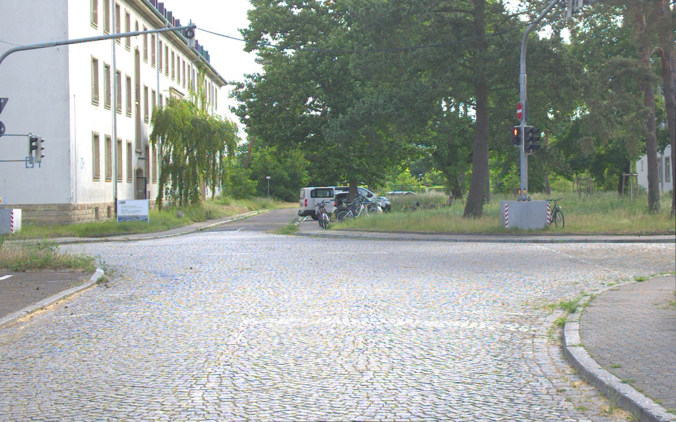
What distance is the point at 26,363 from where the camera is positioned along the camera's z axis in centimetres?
1107

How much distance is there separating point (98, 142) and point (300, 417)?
152 ft

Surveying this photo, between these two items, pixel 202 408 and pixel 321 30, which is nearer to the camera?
pixel 202 408

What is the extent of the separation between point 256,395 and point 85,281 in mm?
11618

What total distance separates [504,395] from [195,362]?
2952 mm

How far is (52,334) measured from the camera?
13.5 meters

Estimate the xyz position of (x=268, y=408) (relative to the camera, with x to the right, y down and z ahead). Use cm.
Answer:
(-47, 142, 851)

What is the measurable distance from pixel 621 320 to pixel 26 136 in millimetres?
40266

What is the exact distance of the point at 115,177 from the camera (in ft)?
187

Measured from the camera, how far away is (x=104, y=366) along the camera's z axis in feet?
34.9

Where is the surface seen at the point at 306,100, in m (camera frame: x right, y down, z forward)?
(-1.38, -5.02, 57.25)

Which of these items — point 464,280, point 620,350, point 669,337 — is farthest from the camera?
point 464,280

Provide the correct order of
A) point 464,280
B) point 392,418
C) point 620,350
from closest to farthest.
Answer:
1. point 392,418
2. point 620,350
3. point 464,280

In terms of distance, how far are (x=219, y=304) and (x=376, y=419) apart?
836 centimetres

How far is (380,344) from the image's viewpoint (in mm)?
11927

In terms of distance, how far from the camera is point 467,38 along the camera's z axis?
44.0m

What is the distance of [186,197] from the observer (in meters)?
71.1

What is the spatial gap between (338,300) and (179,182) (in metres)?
55.4

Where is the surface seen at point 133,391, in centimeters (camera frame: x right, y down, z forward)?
(-155, 140, 921)

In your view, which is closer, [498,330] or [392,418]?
[392,418]

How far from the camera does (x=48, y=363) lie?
1103cm

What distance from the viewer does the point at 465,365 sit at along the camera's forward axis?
10.8 m
